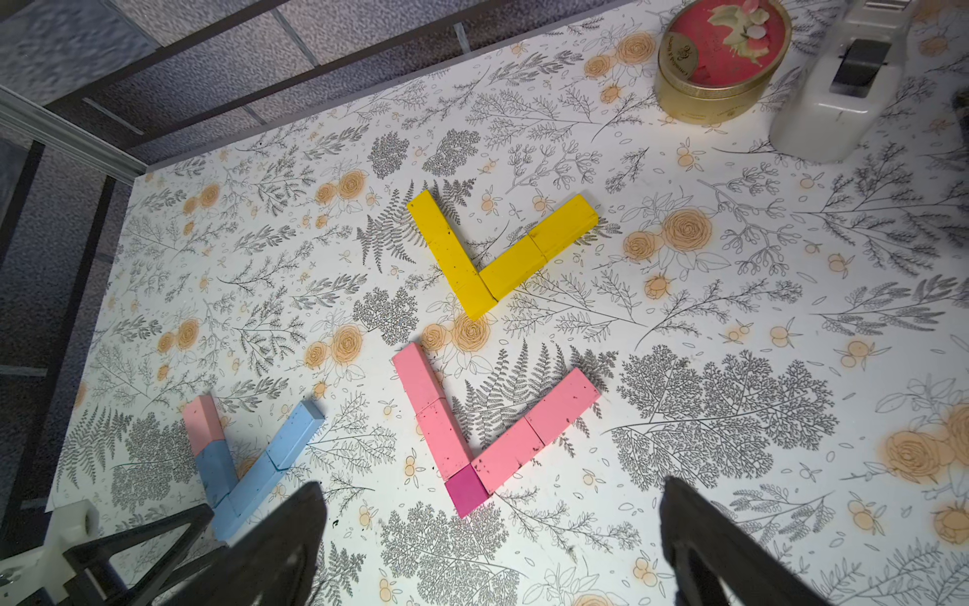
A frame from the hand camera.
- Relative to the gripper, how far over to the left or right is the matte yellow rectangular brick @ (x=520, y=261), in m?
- Right 0.03 m
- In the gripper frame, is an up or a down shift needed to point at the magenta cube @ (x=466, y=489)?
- Down
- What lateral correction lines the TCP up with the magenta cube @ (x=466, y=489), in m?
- Left 0.02 m
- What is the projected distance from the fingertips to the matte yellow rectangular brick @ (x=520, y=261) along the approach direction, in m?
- 0.25 m
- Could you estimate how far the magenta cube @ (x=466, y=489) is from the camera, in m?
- 0.29 m
